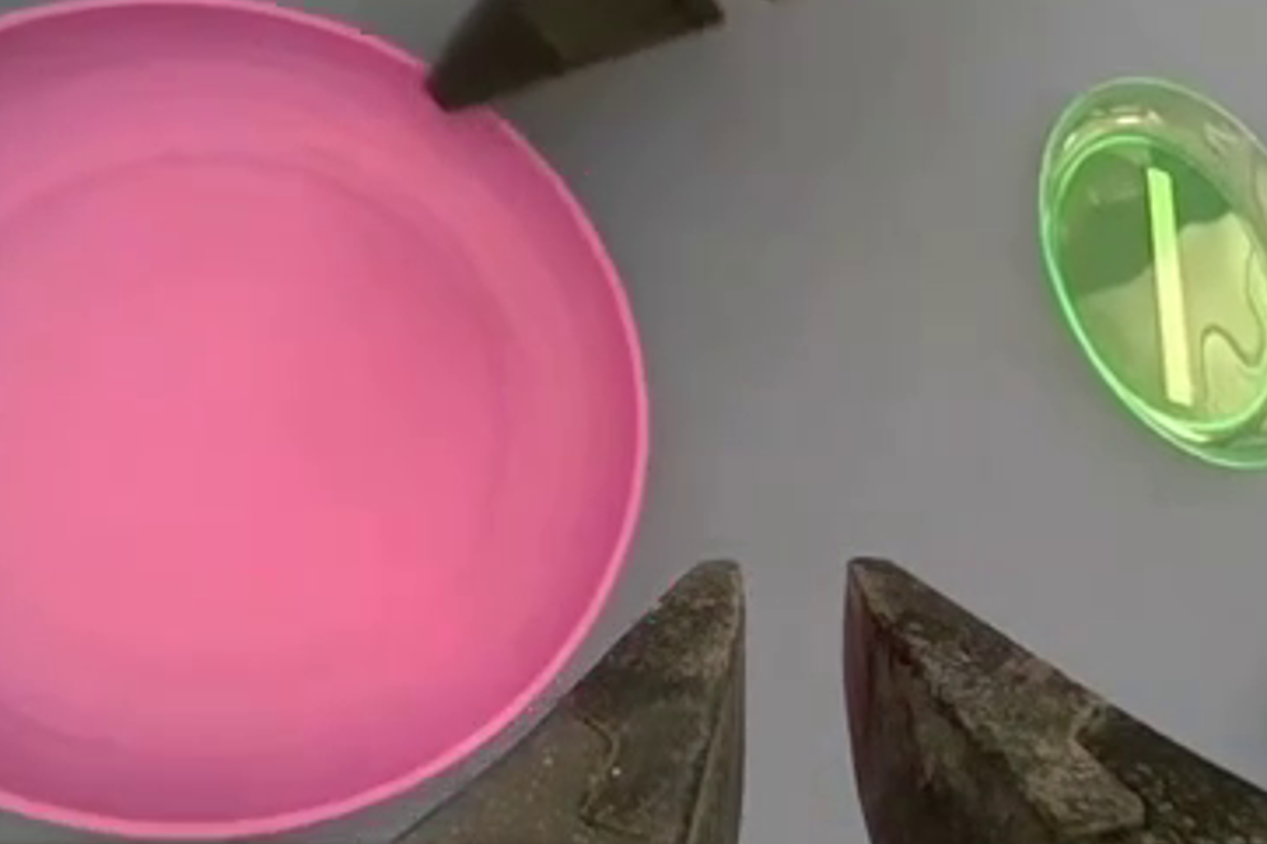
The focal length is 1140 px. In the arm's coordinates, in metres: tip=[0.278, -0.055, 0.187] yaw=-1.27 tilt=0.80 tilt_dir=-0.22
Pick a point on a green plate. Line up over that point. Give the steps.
Green plate: pixel (1181, 243)
Where the gripper would land: (411, 727)
Error right in the image ≈ 0.279 m
Error up in the image ≈ 0.187 m
Image right, in the arm's axes = (cos(yaw), sin(yaw)) = (cos(-1.27), sin(-1.27)) = (0.296, -0.955)
Image up, in the arm's axes = (-sin(yaw), cos(yaw)) = (0.955, 0.296)
Move = error right · image right + error up · image up = 0.279 · (0.296, -0.955) + 0.187 · (0.955, 0.296) = (0.261, -0.211) m
Goal = tip + move = (0.278, -0.055) + (0.261, -0.211) = (0.539, -0.266) m
Length of the move = √(0.261² + (-0.211)²) = 0.336 m
Lined up before the move (within 0.02 m)? 0.336 ≥ 0.02, so no
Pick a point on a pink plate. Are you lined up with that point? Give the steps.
Pink plate: pixel (173, 414)
Where the gripper would land: (411, 727)
Error right in the image ≈ -0.057 m
Error up in the image ≈ 0.067 m
Image right, in the arm's axes = (cos(yaw), sin(yaw)) = (cos(-1.27), sin(-1.27)) = (0.296, -0.955)
Image up, in the arm's axes = (-sin(yaw), cos(yaw)) = (0.955, 0.296)
Move = error right · image right + error up · image up = -0.057 · (0.296, -0.955) + 0.067 · (0.955, 0.296) = (0.047, 0.074) m
Goal = tip + move = (0.278, -0.055) + (0.047, 0.074) = (0.325, 0.019) m
Length of the move = √(0.047² + 0.074²) = 0.088 m
Lined up (within 0.02 m)? 0.088 ≥ 0.02, so no
